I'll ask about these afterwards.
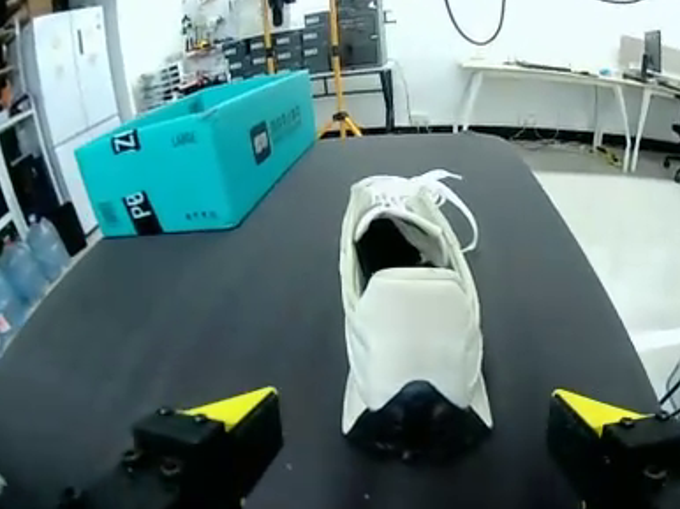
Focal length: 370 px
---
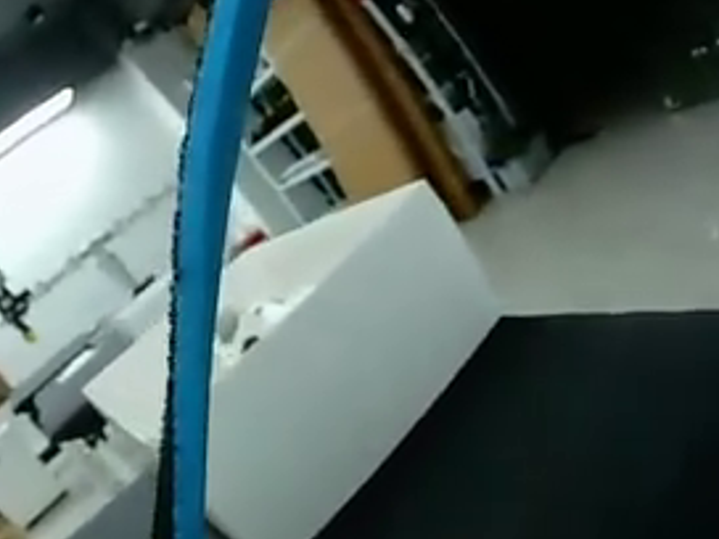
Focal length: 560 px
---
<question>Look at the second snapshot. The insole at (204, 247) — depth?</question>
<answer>8.7 centimetres.</answer>
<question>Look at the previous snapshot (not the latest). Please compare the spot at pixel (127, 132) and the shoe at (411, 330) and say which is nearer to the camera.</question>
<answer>The shoe at (411, 330).</answer>
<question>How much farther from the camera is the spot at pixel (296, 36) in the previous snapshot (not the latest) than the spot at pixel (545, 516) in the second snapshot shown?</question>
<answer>222.6 centimetres.</answer>
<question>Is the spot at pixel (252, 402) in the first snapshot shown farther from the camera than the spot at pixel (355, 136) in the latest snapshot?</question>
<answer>No.</answer>
